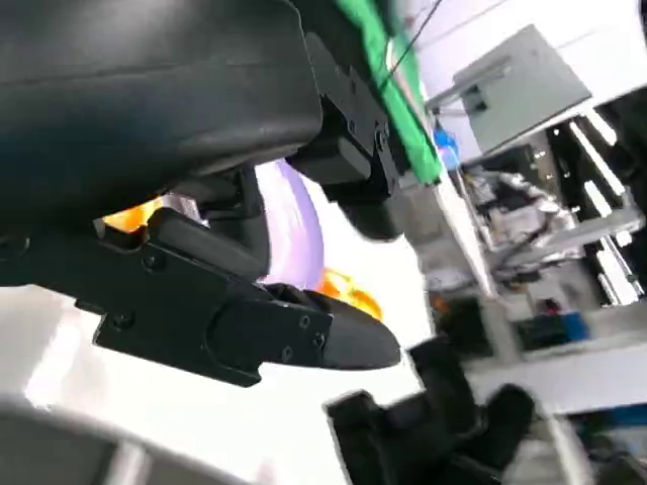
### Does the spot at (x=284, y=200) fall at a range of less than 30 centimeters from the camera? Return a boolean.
false

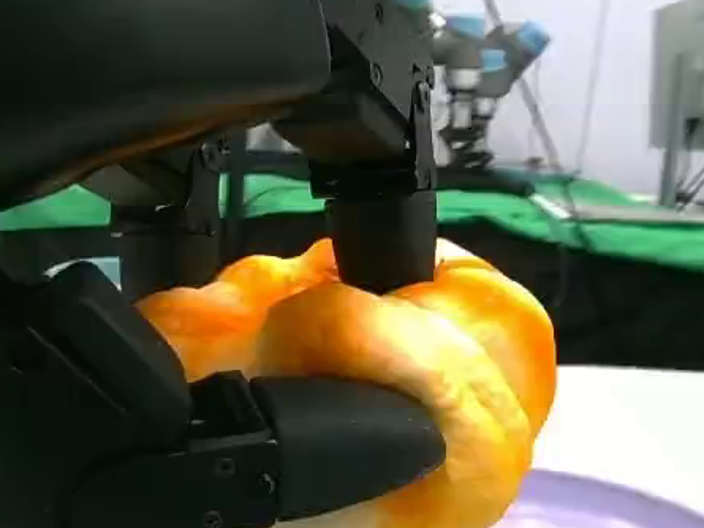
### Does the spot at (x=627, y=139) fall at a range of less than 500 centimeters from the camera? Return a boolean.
true

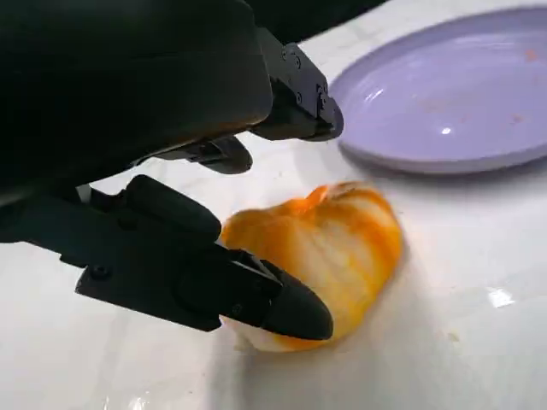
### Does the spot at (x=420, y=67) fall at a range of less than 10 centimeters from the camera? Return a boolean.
false

